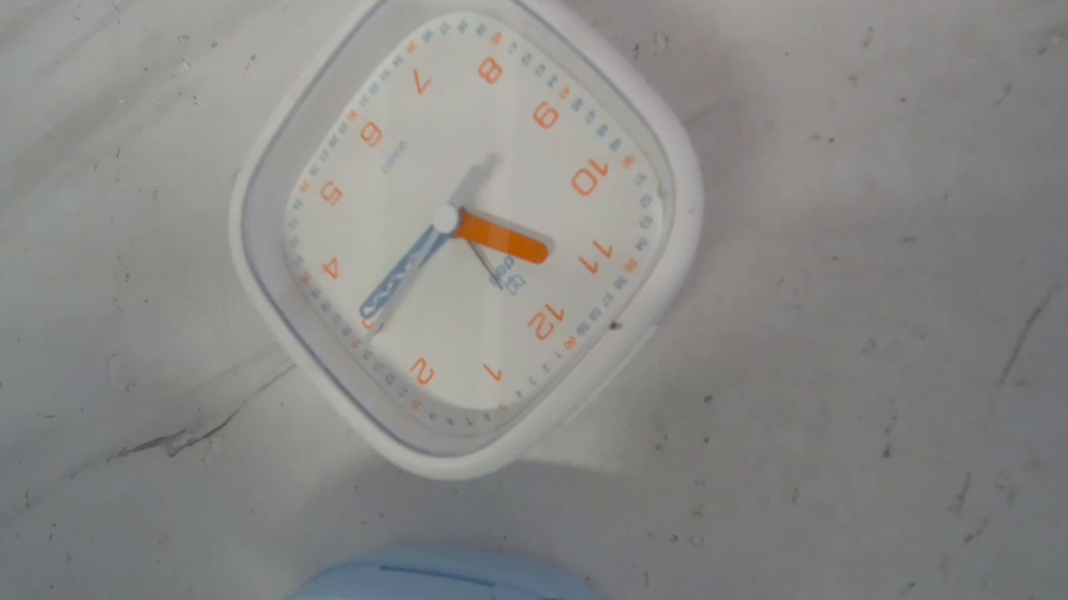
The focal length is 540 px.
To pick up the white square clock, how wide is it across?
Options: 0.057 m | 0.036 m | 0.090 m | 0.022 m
0.090 m
